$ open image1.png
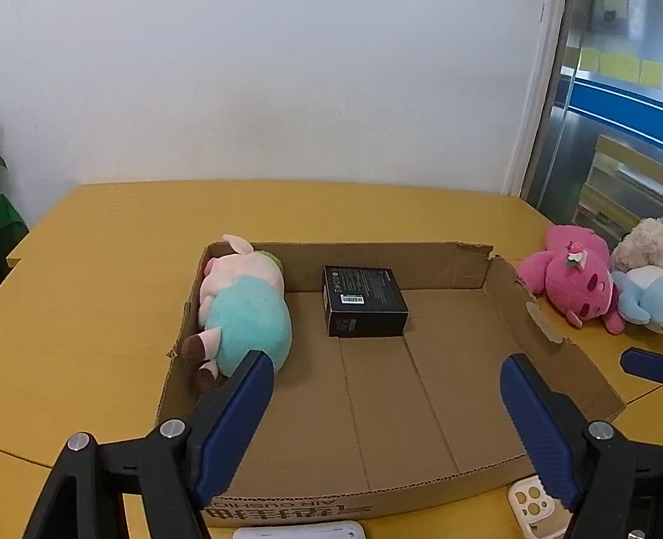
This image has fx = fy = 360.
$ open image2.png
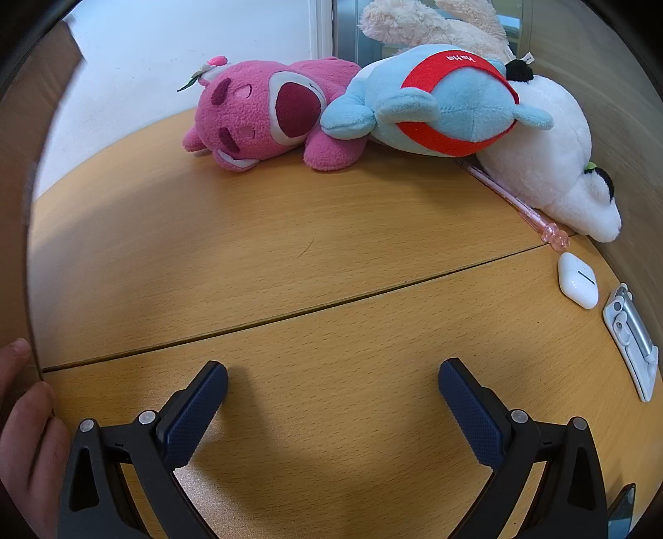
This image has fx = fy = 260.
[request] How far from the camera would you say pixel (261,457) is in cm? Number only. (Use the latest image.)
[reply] 8.9
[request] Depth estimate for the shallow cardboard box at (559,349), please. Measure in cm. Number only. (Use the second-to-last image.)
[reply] 36.5
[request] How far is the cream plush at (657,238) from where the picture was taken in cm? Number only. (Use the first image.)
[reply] 43.6
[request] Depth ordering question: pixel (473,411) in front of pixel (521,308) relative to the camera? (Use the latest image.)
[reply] yes
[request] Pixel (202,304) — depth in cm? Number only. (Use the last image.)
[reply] 13.5
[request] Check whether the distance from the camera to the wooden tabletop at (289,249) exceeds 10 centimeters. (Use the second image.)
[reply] yes
